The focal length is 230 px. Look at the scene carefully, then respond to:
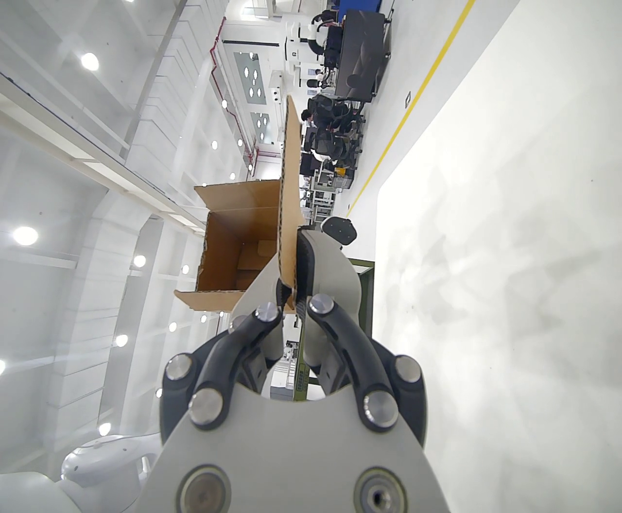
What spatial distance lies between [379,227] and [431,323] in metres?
0.353

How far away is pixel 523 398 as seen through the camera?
0.627 ft

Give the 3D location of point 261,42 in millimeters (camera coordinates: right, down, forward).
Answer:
(-943, -5409, 5778)

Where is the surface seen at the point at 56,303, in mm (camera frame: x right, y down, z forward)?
(-3660, 841, 3336)

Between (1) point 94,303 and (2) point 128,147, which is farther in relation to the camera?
(2) point 128,147

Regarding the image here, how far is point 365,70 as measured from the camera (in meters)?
3.495

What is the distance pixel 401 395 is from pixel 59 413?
5113 millimetres

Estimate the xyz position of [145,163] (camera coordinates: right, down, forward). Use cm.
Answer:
(-281.3, -155.9, 420.6)

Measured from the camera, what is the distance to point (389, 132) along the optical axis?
8.563ft

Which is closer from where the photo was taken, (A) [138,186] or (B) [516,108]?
(B) [516,108]

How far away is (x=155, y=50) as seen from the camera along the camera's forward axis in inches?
172.71

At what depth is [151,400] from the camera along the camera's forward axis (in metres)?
4.660

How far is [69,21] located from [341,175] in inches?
189.52

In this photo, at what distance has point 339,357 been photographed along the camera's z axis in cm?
7.6

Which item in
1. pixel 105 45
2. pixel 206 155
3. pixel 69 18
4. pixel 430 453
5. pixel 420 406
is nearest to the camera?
pixel 420 406

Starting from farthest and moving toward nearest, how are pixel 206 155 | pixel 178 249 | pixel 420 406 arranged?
1. pixel 206 155
2. pixel 178 249
3. pixel 420 406

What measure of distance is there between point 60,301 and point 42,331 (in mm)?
467

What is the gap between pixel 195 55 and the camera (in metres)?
4.991

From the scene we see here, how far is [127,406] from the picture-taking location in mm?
4106

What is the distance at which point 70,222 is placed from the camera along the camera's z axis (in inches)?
139.07

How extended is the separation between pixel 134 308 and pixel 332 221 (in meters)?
5.137

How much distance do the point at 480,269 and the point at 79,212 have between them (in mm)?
5124
